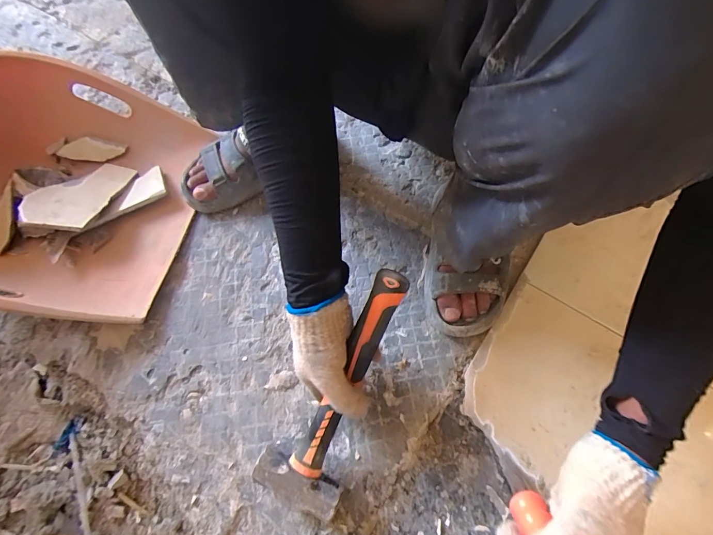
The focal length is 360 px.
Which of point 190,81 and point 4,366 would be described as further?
point 4,366

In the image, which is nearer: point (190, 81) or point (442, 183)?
point (190, 81)

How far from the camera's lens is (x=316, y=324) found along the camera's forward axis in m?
0.363

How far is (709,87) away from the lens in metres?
0.127

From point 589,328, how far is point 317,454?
0.401 m

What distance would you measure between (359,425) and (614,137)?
1.345 ft

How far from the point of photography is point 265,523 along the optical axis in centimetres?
41.0

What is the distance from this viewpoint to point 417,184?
627mm

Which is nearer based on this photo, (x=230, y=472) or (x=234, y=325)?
(x=230, y=472)

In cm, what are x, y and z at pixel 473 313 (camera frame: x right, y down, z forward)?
(16.2, 6.3, 49.2)

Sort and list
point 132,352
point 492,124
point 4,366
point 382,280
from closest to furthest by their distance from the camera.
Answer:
1. point 492,124
2. point 382,280
3. point 132,352
4. point 4,366

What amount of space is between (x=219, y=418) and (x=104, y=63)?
847 millimetres

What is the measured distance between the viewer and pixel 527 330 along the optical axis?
0.496m

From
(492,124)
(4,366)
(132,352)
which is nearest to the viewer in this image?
(492,124)

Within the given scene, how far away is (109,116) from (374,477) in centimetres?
92.7

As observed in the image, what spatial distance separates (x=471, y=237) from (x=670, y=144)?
0.672 feet

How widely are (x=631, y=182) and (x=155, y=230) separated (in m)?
0.622

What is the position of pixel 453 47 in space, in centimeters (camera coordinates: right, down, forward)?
(5.6, -12.7, 20.7)

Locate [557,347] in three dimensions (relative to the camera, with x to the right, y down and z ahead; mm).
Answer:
(277, 110, 489)

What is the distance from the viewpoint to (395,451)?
0.441 metres

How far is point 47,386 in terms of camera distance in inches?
22.01

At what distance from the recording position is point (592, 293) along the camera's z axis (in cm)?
51.6

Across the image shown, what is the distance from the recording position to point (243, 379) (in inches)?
18.97
